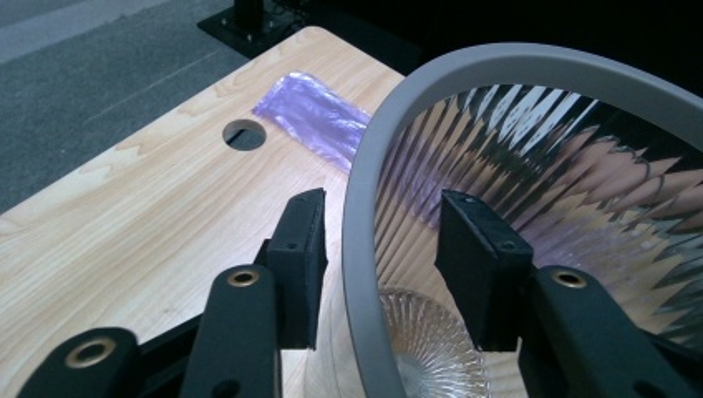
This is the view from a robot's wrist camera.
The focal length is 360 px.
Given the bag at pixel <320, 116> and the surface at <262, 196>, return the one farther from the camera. The bag at pixel <320, 116> sits farther back.
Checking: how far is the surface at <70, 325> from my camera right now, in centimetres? It's about 28.2 centimetres away.
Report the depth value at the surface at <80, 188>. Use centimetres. I'd estimate 34.4 centimetres.
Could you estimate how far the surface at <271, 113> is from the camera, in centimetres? Roughly 44.2 centimetres.
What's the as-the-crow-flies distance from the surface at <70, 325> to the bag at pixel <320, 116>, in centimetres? It's about 31.7 centimetres.
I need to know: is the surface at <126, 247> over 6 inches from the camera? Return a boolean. true
